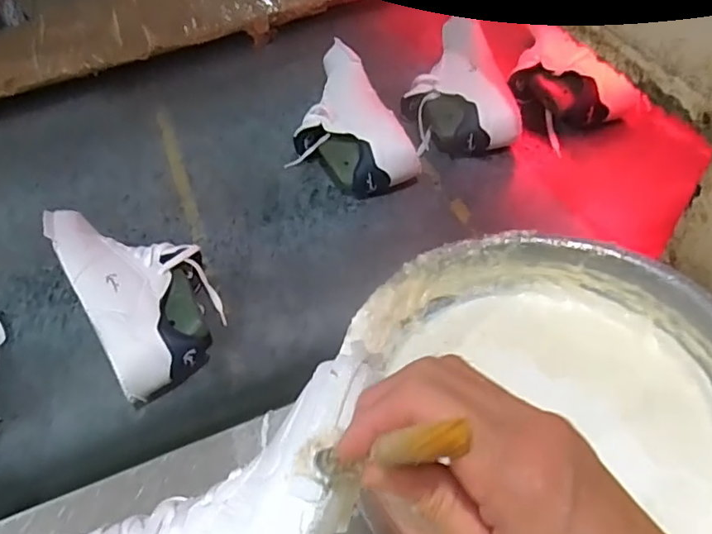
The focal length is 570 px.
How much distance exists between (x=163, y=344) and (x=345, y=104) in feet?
1.349

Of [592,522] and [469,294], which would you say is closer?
[592,522]

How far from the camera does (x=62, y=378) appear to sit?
0.629 metres

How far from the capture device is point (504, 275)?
1.824ft

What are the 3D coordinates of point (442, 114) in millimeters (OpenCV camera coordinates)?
(121, -214, 802)

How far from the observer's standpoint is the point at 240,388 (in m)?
0.599

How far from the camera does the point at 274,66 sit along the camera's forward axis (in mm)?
1003

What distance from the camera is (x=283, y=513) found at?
26.4 cm

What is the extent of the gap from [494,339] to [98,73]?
0.827 metres

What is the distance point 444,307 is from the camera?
0.555 metres

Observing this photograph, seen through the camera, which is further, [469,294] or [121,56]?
[121,56]

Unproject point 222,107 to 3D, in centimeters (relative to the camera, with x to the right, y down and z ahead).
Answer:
(-22.3, -26.7, 94.0)

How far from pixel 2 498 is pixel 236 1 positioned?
0.879 m

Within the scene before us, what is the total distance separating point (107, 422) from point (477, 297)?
404 mm

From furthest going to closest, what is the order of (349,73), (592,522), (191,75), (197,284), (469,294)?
(191,75), (349,73), (197,284), (469,294), (592,522)

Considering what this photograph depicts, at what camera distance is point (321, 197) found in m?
0.779

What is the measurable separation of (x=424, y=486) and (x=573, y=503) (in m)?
0.052

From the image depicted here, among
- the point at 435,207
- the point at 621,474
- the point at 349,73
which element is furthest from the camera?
the point at 349,73

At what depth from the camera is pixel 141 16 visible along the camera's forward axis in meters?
1.049

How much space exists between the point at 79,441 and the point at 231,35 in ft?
2.470

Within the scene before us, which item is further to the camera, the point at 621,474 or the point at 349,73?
the point at 349,73

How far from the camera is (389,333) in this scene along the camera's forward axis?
1.674 feet

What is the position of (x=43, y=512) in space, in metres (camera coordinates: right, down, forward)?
(-0.277, 0.218, 0.495)
